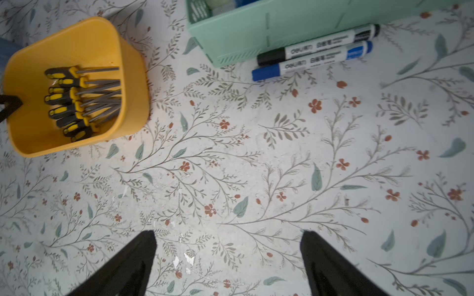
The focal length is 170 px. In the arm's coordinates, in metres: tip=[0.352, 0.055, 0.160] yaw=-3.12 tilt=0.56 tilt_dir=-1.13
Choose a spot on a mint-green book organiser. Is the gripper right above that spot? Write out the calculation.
Mint-green book organiser: at (267, 25)
Where the gripper would land: (256, 187)
Gap right in the image ~ 0.018 m
Gap up in the image ~ 0.180 m
Image right, in the arm's axes = (cos(yaw), sin(yaw)) = (cos(-3.12), sin(-3.12)) = (-1.000, -0.022)
Image up, in the arm's axes = (-sin(yaw), cos(yaw)) = (0.022, -1.000)
Move = gap right * image right + gap up * image up = 0.018 * (-1.000, -0.022) + 0.180 * (0.022, -1.000) = (-0.014, -0.180) m
New position = tip + move = (0.352, 0.055) + (-0.014, -0.180) = (0.338, -0.125) m
Length of the move = sqrt((-0.014)**2 + (-0.180)**2) = 0.181 m
Lined up (within 0.02 m)? 0.181 >= 0.02, so no
